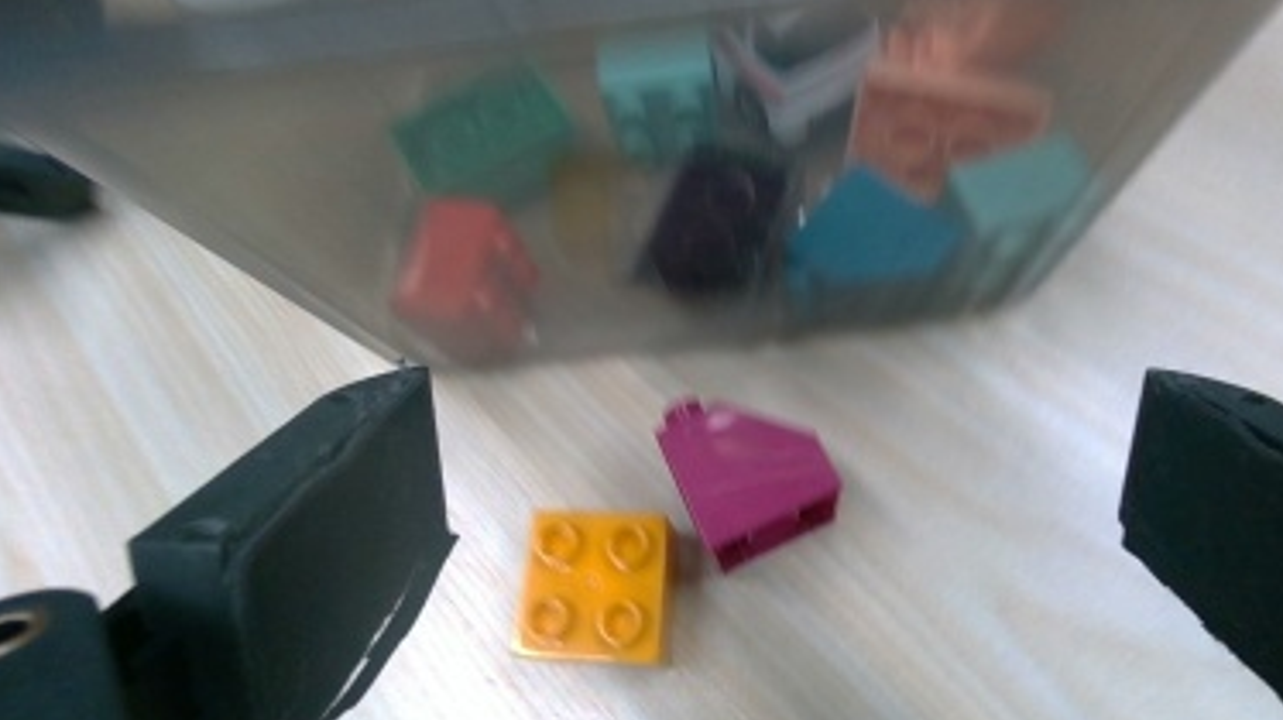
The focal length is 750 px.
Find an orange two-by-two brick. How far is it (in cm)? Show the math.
Pixel: (595, 588)
Edge pixels: (522, 582), (673, 589)
Span in pixels = √((673 - 522)² + (589 - 582)²) = 151 px
Real span ≈ 3.3 cm
Distance = focal length × real span / span in pixels = 750 × 3.3 / 151 = 16.4 cm
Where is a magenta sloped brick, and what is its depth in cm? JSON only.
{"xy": [752, 481], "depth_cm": 15.7}
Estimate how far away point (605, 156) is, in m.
0.120
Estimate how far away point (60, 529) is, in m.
0.202
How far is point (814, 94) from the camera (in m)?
0.111
